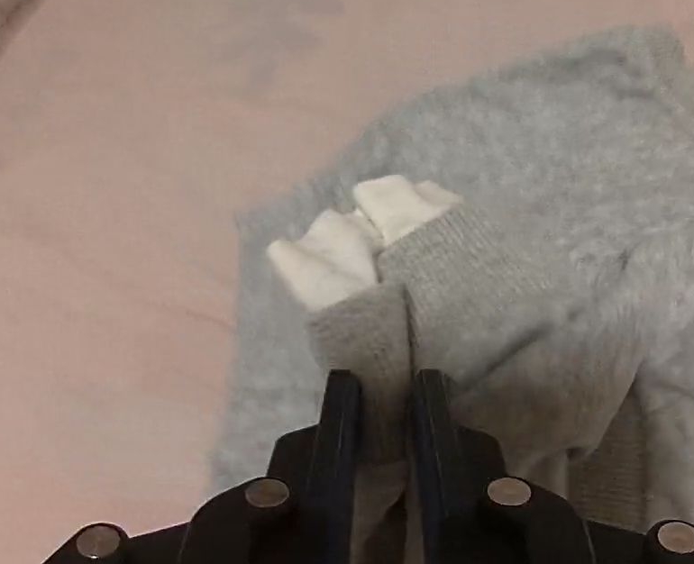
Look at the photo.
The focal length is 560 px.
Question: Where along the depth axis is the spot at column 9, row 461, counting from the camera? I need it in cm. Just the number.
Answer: 21

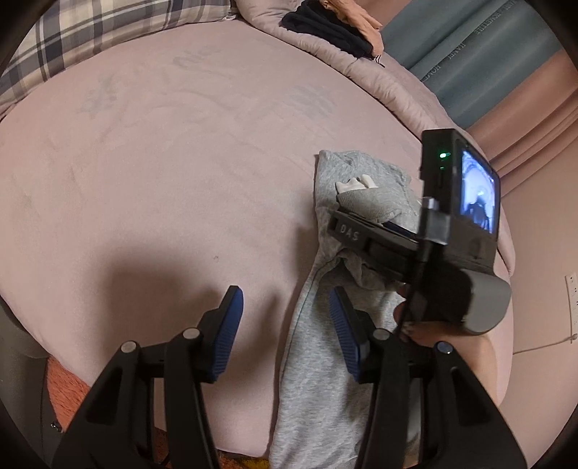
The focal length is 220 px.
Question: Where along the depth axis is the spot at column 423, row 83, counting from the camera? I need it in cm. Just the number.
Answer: 88

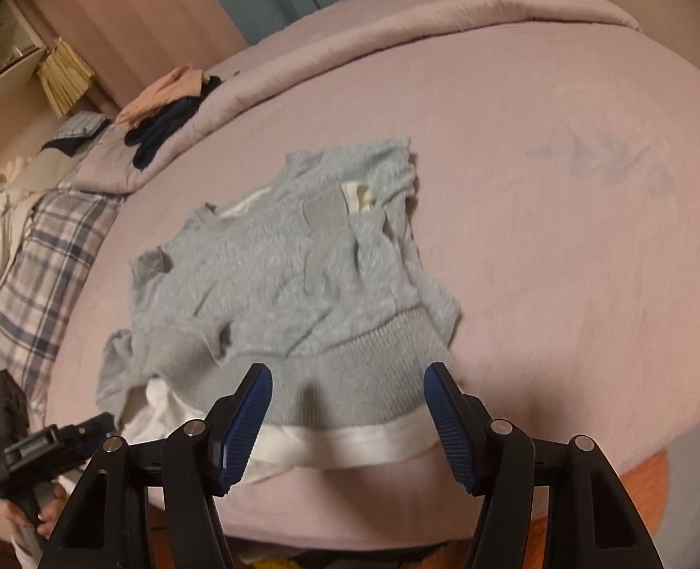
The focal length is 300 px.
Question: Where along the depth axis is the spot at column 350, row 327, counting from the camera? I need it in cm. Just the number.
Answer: 16

